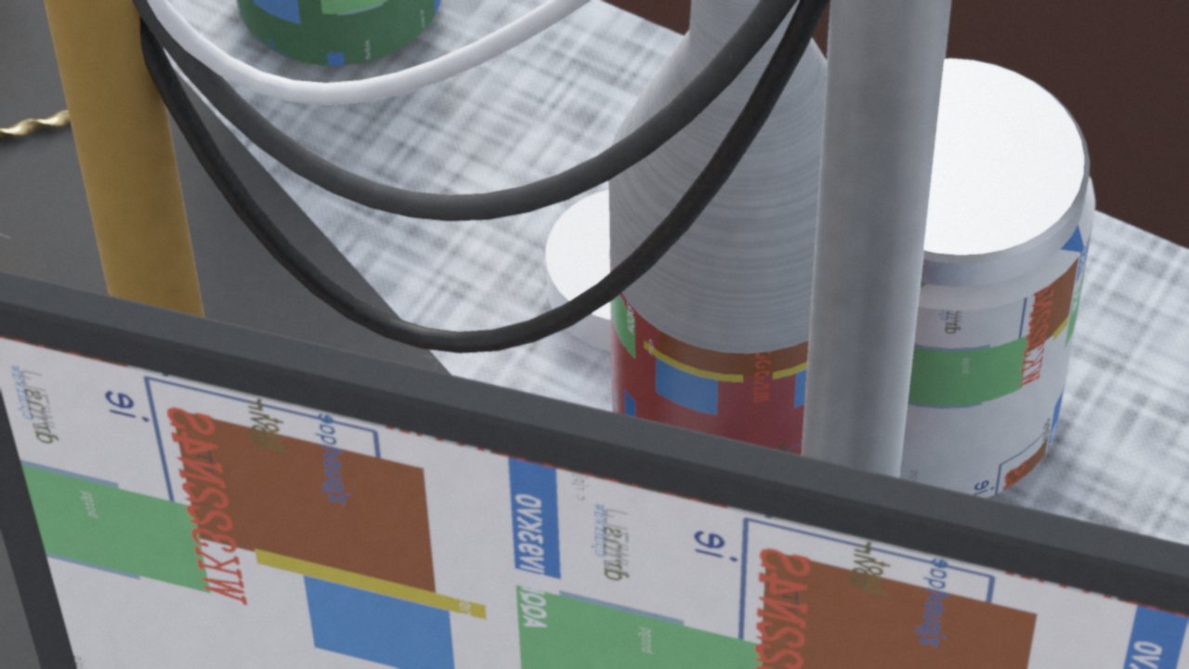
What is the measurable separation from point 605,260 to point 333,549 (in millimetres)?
510

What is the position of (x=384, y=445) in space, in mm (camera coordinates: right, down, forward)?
(-36, 19, 547)

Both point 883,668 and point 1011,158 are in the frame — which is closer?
point 883,668

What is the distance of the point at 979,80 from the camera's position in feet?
3.215

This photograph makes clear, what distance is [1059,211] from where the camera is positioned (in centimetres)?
94.8

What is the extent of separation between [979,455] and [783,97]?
8.44 inches

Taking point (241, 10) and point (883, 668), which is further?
point (241, 10)

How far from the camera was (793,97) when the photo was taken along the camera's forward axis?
2.760ft

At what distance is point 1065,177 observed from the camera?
3.136 feet

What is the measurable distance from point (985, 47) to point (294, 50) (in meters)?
0.449

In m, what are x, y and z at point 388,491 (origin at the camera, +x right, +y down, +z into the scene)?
(-0.036, 0.028, 0.558)

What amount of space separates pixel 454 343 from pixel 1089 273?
13.17 inches

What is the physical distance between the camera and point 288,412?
547mm

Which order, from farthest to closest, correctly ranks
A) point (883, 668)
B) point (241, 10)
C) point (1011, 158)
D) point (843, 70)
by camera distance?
point (241, 10) > point (1011, 158) > point (843, 70) > point (883, 668)

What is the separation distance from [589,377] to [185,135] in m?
0.299

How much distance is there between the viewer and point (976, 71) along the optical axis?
0.982 meters

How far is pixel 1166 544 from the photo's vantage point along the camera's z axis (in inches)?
20.28

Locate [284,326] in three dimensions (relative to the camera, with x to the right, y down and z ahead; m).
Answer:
(-0.106, -0.003, 1.089)

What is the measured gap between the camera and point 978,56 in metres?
1.499

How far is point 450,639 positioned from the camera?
1.942 ft

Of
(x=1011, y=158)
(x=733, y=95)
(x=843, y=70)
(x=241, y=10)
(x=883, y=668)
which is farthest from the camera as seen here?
(x=241, y=10)

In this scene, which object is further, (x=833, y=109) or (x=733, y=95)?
(x=733, y=95)

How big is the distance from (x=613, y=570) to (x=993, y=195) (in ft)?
1.379
